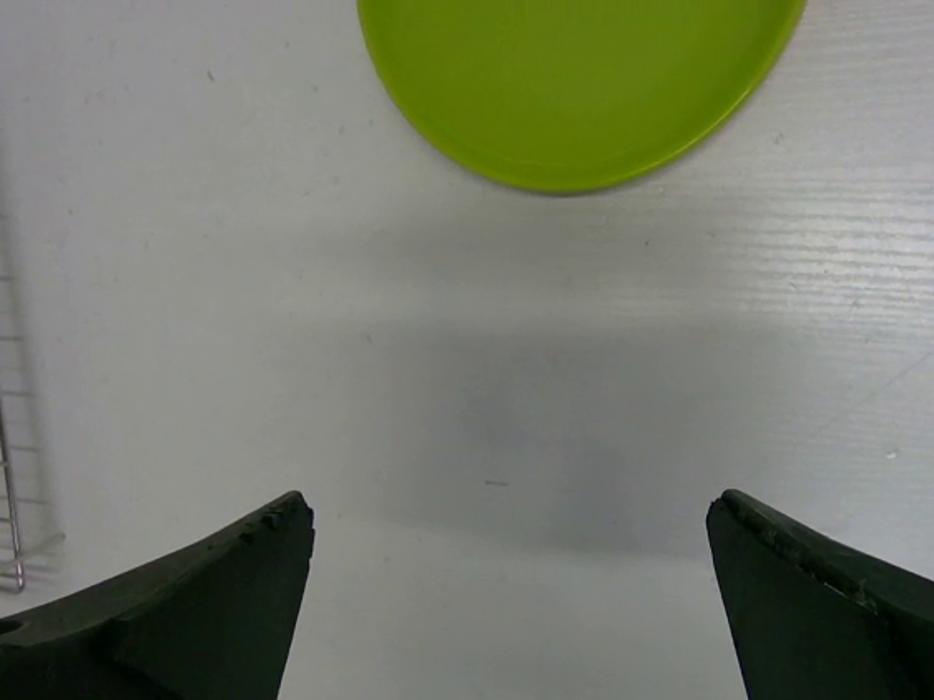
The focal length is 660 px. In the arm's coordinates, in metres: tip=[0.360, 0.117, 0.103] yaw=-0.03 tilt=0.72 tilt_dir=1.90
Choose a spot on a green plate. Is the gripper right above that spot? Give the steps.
Green plate: pixel (550, 95)
Going straight down, the gripper lands at: (594, 412)
Offset right in the picture ≈ -0.015 m
Offset up in the picture ≈ 0.116 m
Picture right, in the arm's axes = (cos(yaw), sin(yaw)) = (cos(-0.03), sin(-0.03)) = (1.000, -0.030)
Picture up, in the arm's axes = (-sin(yaw), cos(yaw)) = (0.030, 1.000)
Move = offset right · picture right + offset up · picture up = -0.015 · (1.000, -0.030) + 0.116 · (0.030, 1.000) = (-0.012, 0.116) m
Target = tip + move = (0.360, 0.117) + (-0.012, 0.116) = (0.348, 0.233) m
Length of the move = √((-0.012)² + 0.116²) = 0.117 m
Lined up (within 0.02 m)? 0.117 ≥ 0.02, so no
